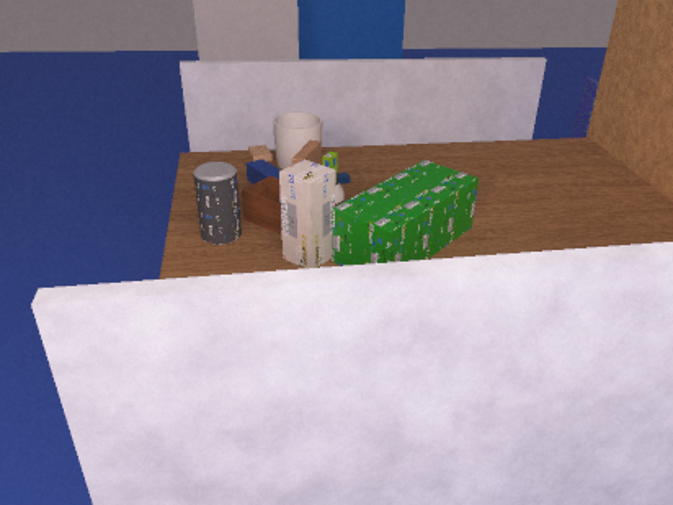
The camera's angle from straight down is 58°.
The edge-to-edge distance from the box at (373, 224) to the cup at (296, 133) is 256 millimetres.
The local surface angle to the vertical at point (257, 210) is 0°.
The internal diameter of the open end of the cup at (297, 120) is 92 millimetres.
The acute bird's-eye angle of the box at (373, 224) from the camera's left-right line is 49°.
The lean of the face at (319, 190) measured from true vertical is 0°.
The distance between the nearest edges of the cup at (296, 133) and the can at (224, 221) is 243 millimetres.
